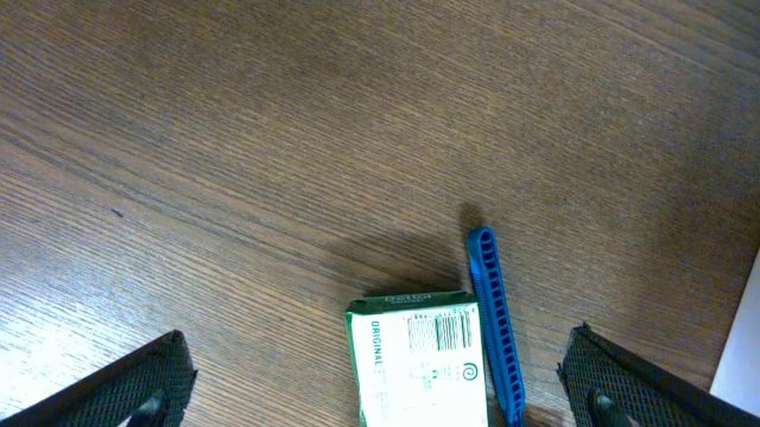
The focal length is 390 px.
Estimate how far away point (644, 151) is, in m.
0.181
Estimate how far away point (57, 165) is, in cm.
18.0
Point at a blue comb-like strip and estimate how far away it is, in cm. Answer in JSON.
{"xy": [481, 239], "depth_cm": 17.5}
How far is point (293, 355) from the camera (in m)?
0.182
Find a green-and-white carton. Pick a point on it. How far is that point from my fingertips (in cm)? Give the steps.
Where the fingertips would meet: pixel (377, 350), depth ≈ 9.5 cm
Green-and-white carton: pixel (416, 345), depth ≈ 15.4 cm
Forward = object depth - fingertip depth = 15.4 - 9.5 = 5.9 cm
Right of the fingertips ≈ 1.5 cm
Down from the fingertips ≈ 1.9 cm
Total distance = √(forward² + right² + down²) = √(5.9² + 1.5² + 1.9²) = 6.4 cm
